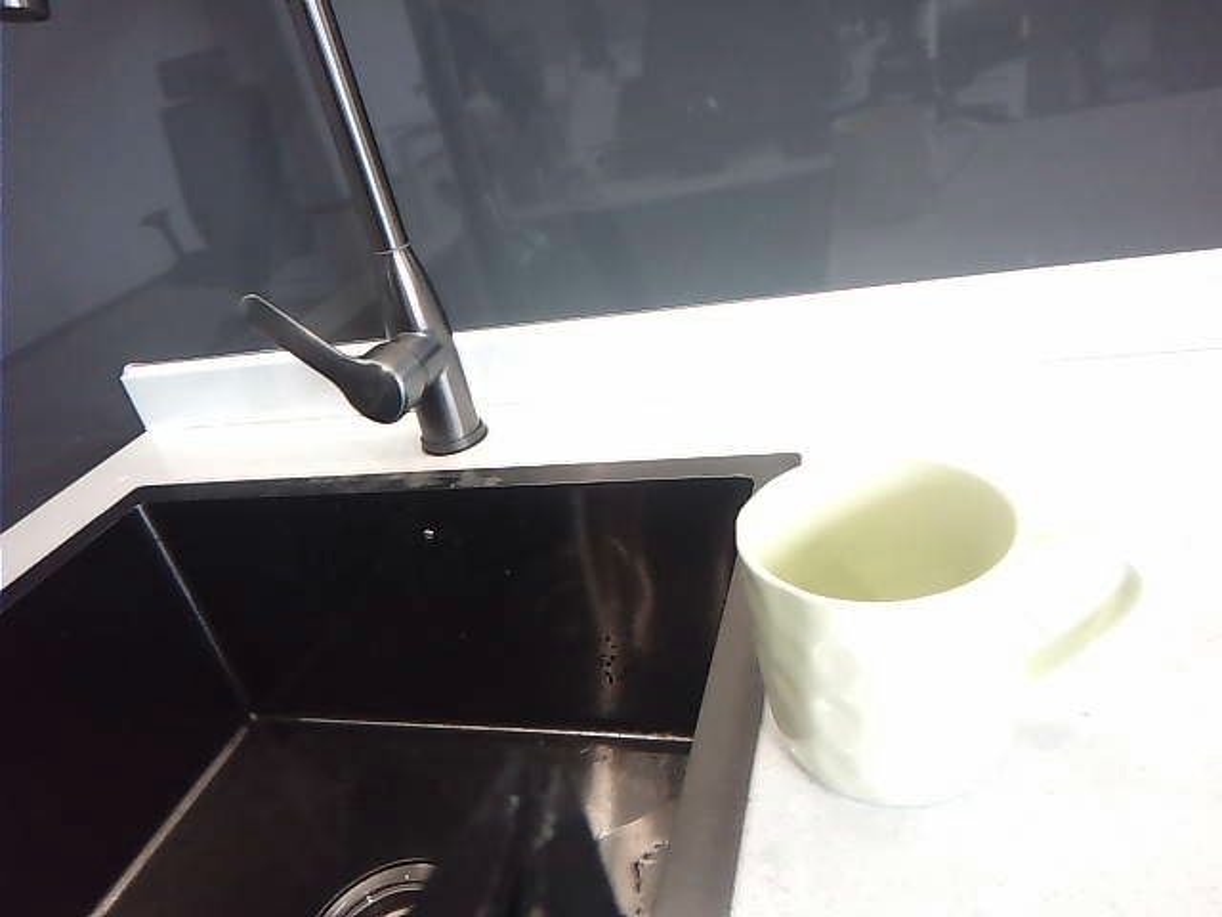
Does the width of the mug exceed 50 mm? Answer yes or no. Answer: Yes.
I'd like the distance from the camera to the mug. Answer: Approximately 309 mm.
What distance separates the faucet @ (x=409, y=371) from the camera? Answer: Approximately 545 mm.
